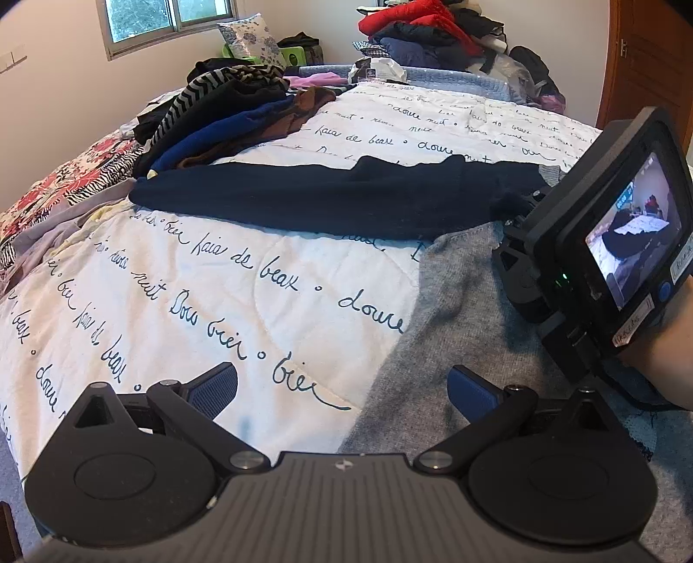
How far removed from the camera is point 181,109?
441 mm

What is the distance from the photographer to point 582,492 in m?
0.040

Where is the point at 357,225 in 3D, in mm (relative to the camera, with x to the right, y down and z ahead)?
(13, -55, 269)

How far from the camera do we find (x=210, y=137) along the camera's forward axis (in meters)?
0.408

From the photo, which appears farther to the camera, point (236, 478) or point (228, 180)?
point (228, 180)

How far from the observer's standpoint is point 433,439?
144 millimetres

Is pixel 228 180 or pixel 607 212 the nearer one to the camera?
pixel 607 212

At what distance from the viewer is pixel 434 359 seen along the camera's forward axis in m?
0.173

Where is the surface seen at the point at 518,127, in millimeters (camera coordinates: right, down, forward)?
(307, -283, 450)

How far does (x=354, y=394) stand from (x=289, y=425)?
0.039m

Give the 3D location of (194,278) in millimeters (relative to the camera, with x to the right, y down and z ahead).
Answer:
(-120, -9, 242)

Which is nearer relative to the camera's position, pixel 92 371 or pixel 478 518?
pixel 478 518

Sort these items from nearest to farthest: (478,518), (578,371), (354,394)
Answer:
(478,518), (578,371), (354,394)

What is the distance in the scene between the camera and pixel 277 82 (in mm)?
518

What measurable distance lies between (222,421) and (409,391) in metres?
0.103

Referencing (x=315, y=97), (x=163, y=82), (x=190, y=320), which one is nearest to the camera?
(x=190, y=320)

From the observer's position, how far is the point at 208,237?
11.05 inches

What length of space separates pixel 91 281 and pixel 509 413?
0.346 meters

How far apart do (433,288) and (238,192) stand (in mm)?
231

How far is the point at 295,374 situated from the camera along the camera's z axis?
0.180 m

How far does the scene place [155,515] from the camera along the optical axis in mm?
39

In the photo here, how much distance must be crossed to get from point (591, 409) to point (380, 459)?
6.6cm

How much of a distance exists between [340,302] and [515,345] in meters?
0.118
